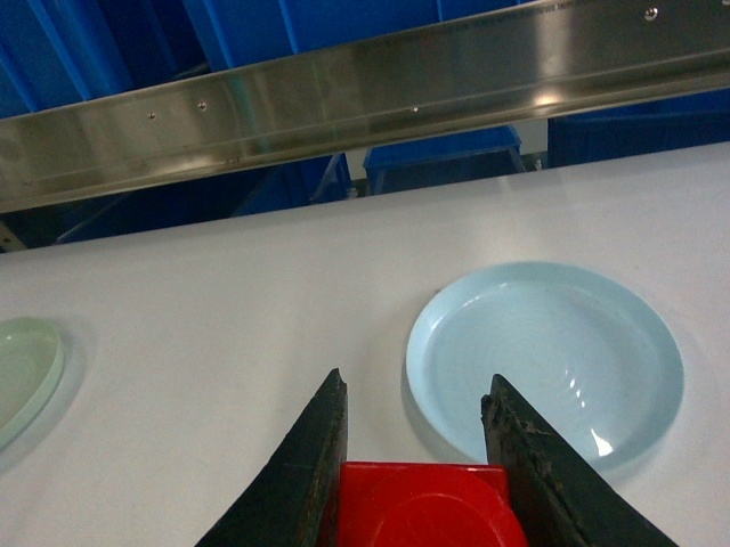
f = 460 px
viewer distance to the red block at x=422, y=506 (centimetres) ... 6.9
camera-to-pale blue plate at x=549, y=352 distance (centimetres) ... 33.6
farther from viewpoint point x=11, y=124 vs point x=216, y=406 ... point x=11, y=124
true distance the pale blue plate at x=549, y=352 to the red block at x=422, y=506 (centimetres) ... 29.4
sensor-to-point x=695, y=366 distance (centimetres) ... 30.7
